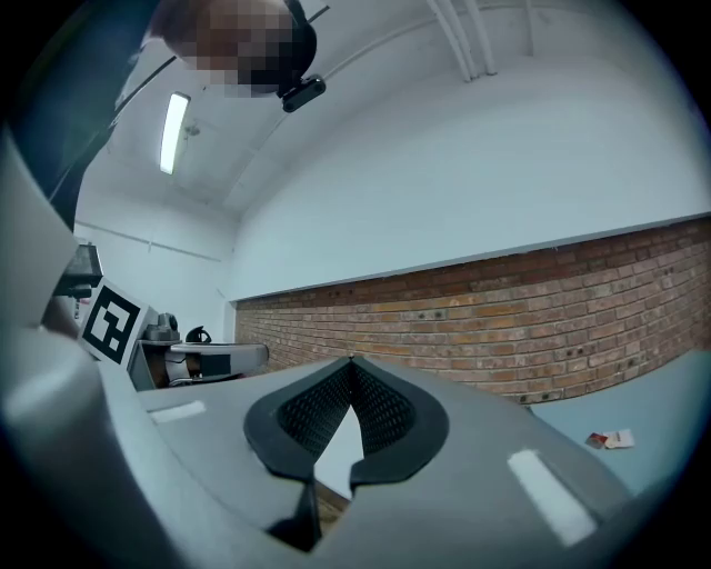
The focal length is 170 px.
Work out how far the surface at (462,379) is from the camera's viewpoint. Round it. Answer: 24 in, roughly.
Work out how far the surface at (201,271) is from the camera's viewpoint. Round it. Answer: 83 in, roughly.
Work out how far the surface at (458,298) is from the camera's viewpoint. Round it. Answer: 27 in, roughly.
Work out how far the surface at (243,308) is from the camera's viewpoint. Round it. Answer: 86 in, roughly.
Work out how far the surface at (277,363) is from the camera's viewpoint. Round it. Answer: 57 in, roughly.
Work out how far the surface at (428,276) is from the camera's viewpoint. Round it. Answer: 31 in, roughly.
